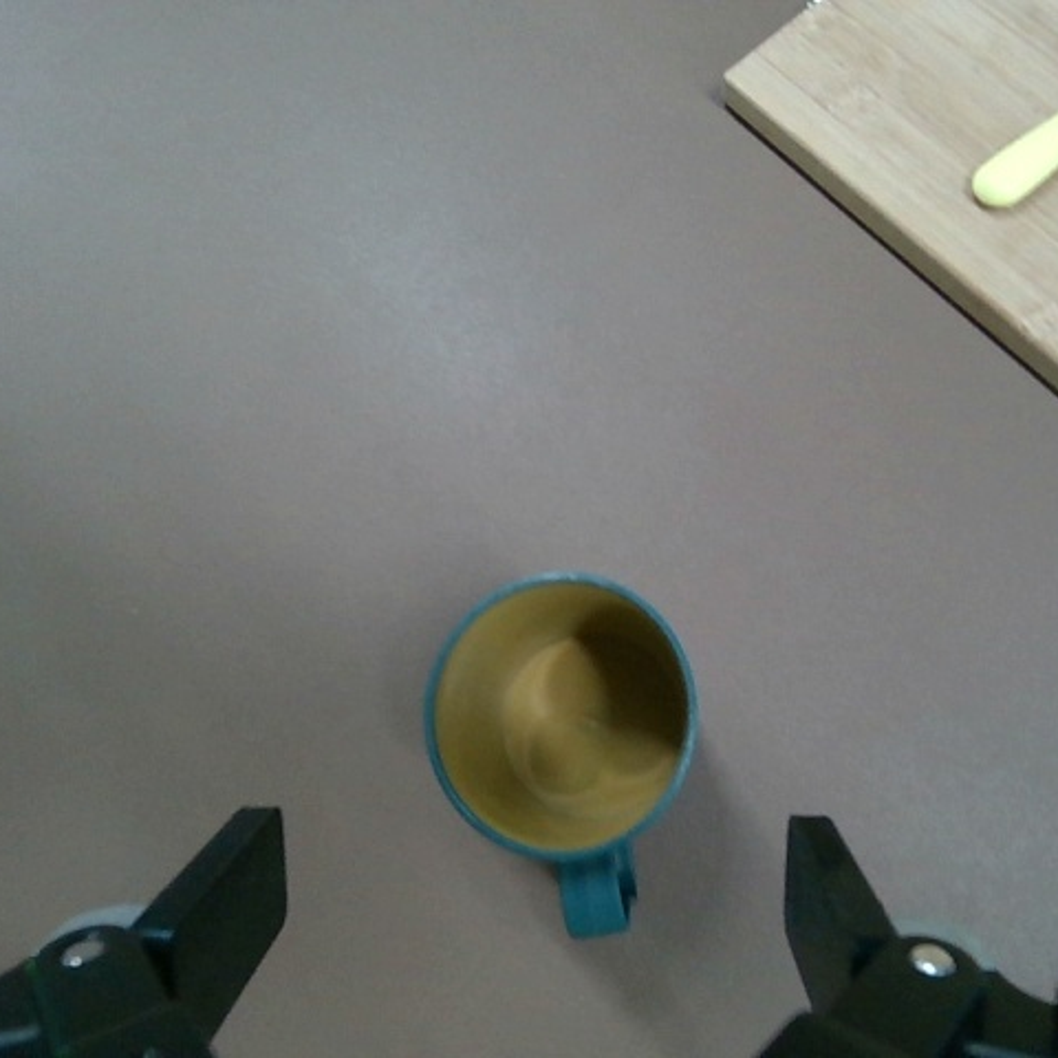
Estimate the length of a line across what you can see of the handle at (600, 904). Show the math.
Real size ≈ 2.2 cm
Opposite edges: (593, 856), (605, 932)
Size in the image = √((605 − 593)² + (932 − 856)²) = 77 px
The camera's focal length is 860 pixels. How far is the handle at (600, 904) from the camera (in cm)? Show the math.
Distance from the camera = focal length × real size ÷ size in the image = 860 × 2.2 ÷ 77 = 24.6 cm
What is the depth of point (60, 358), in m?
0.416
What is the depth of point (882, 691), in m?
0.335
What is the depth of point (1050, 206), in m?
0.364
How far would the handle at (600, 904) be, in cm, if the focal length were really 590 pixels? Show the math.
Distance from the camera = focal length × real size ÷ size in the image = 590 × 2.2 ÷ 77 = 16.9 cm
